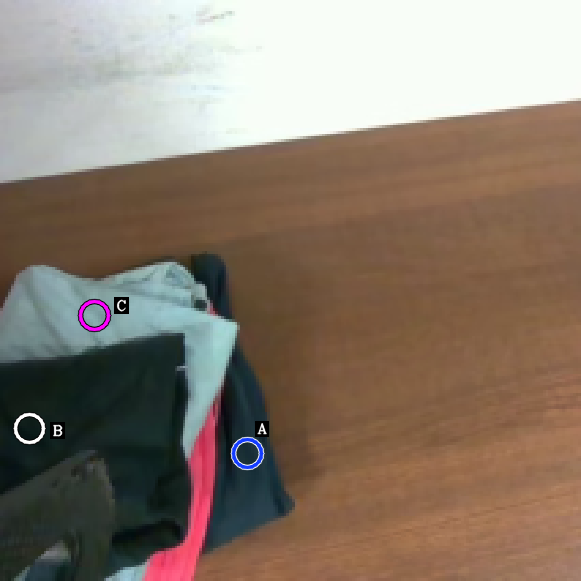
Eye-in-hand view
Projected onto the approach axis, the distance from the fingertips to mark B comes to 18.0 cm.
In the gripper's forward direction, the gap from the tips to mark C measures 26.2 cm.
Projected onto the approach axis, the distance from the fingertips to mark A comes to 23.7 cm.
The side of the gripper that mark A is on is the left.
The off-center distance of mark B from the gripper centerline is 21.1 cm to the left.
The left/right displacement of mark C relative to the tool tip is 20.0 cm to the left.
